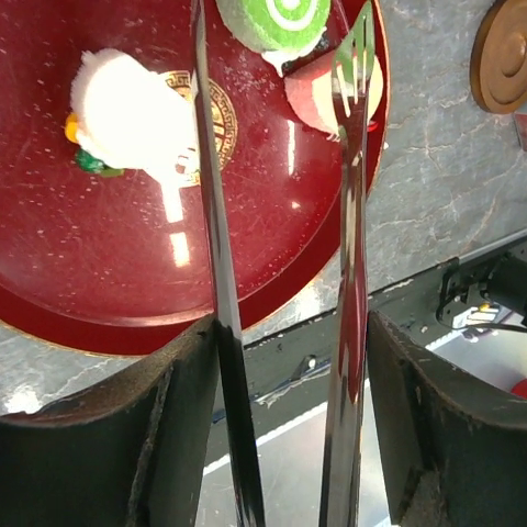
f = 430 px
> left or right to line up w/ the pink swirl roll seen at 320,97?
right
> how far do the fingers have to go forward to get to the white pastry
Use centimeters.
around 11.6 centimetres
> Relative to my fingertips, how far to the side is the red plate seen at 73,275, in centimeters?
13.8 centimetres to the left
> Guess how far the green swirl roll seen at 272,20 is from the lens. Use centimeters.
around 23.6 centimetres
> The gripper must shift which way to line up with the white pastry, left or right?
left
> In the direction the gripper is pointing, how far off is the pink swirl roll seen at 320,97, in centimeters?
around 17.8 centimetres
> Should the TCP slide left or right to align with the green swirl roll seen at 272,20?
left
